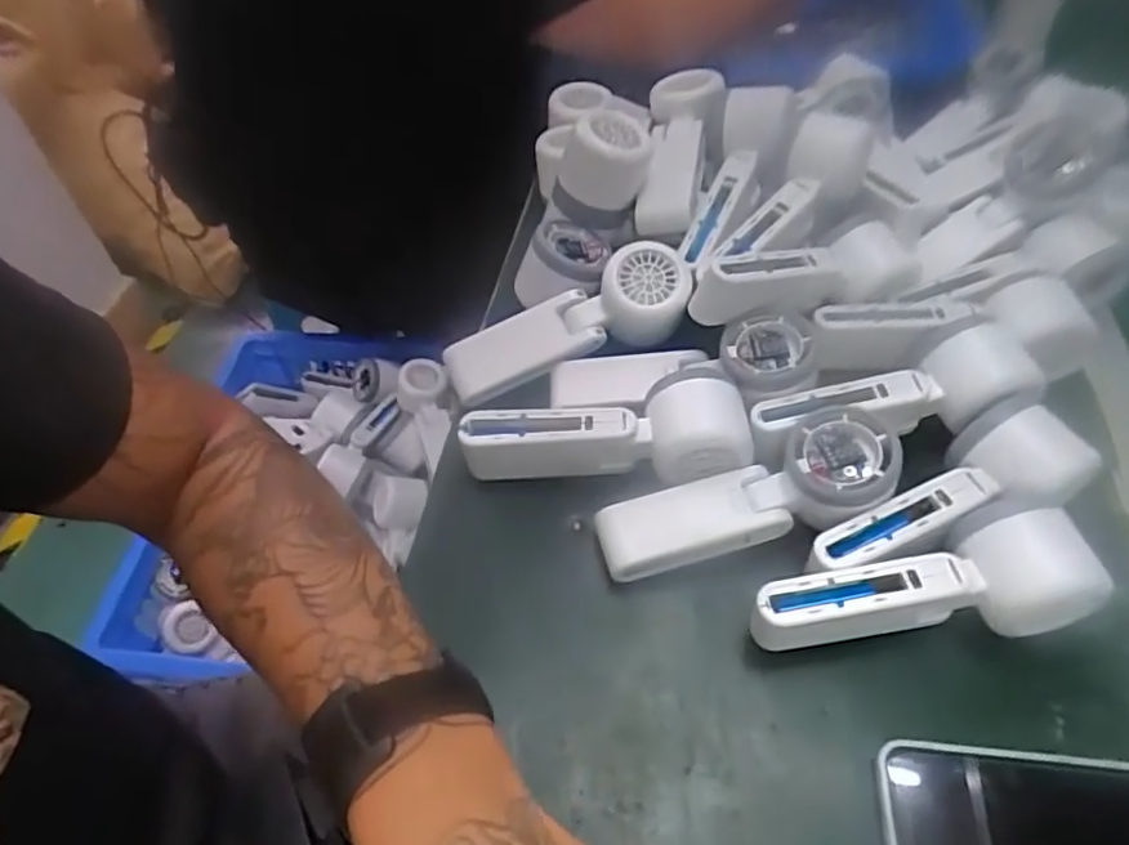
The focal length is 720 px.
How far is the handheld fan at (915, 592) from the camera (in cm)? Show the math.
Endpoints: (759, 647), (1094, 556)
Real size ≈ 17.7 cm
Size in the image = √((1094 - 759)² + (647 - 556)²) = 347 px
Depth = focal length · real size / size in the image = 720 · 17.7 / 347 = 36.7 cm
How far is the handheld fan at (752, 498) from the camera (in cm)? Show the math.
Endpoints: (606, 568), (897, 435)
Real size ≈ 17.8 cm
Size in the image = √((897 - 606)² + (568 - 435)²) = 320 px
Depth = focal length · real size / size in the image = 720 · 17.8 / 320 = 40.0 cm
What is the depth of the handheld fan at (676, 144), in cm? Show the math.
Endpoints: (690, 69), (669, 239)
Real size ≈ 12.6 cm
Size in the image = √((690 - 669)² + (239 - 69)²) = 171 px
Depth = focal length · real size / size in the image = 720 · 12.6 / 171 = 53.1 cm
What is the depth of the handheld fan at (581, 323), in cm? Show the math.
Endpoints: (458, 401), (688, 268)
Real size ≈ 17.4 cm
Size in the image = √((688 - 458)² + (401 - 268)²) = 266 px
Depth = focal length · real size / size in the image = 720 · 17.4 / 266 = 47.1 cm
